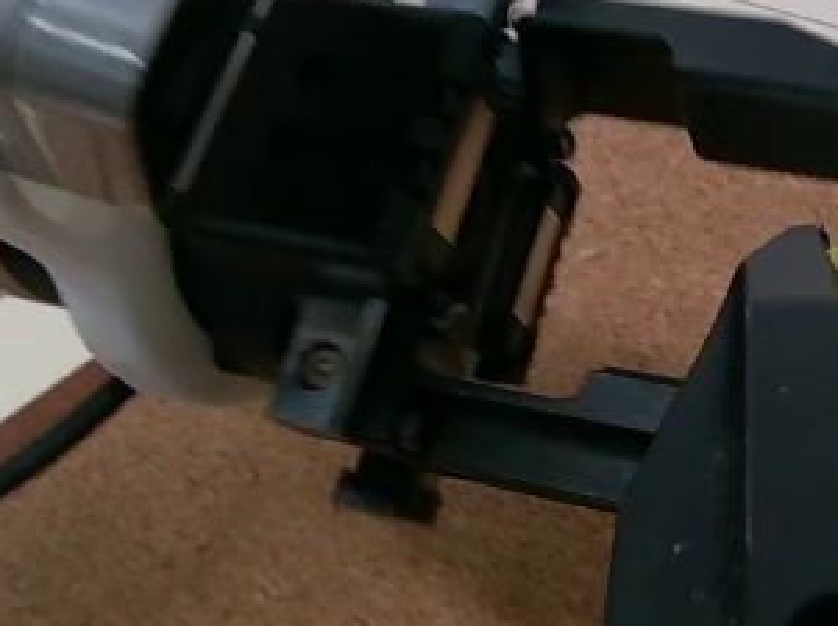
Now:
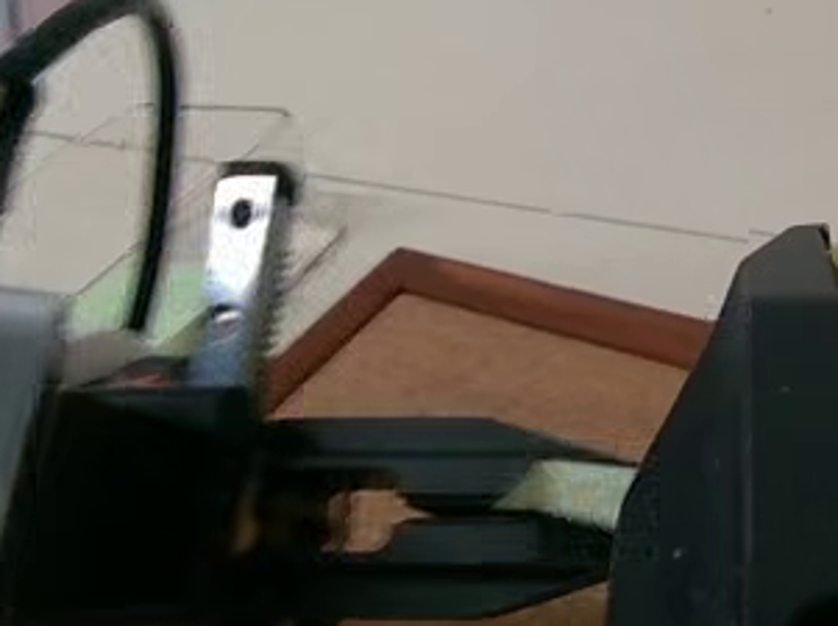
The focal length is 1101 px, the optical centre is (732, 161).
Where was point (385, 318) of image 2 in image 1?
hidden
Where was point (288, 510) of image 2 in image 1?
[520, 239]
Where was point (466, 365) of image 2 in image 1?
[656, 143]
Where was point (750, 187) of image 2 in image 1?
out of view
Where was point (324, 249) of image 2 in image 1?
hidden
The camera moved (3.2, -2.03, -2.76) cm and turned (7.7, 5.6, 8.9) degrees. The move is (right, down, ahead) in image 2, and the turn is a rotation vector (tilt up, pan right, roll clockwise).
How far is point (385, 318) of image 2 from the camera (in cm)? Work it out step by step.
Match in image 1: hidden, so can't triangulate
Estimated depth ≈ 36.4 cm
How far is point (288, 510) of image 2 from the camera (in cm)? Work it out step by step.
Match in image 1: (520, 239)
Lens distortion: small
Corrected for the turn = (520, 239) rotated by (-7.7, -5.6, -8.9) degrees = (428, 436)
Parallax in x = 428 - 288 = 140 px
Pixels from centre = 428 - 732 = -304 px
Depth = (focal length * move right - pixels from centre * move ahead) / parallax = (1101 * 3.2 - (-304) * (-2.76)) / 140 = (3523.2 - 839.04) / 140 = 2684.16 / 140 = 19.2 cm
